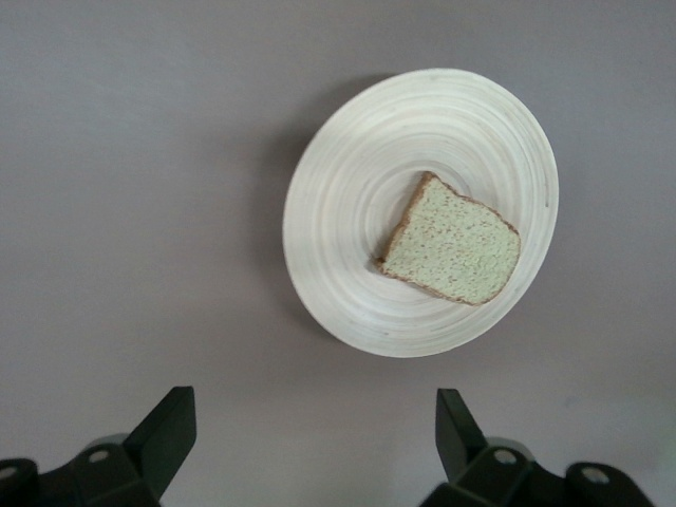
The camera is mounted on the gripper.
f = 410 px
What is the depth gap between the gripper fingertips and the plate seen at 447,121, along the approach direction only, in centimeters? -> 26.1 centimeters
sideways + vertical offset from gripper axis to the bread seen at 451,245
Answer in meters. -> right by 0.130 meters; up by 0.051 meters
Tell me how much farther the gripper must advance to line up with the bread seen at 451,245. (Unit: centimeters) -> 28.7 centimeters
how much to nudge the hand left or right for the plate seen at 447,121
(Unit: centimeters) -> right by 11.6 centimeters
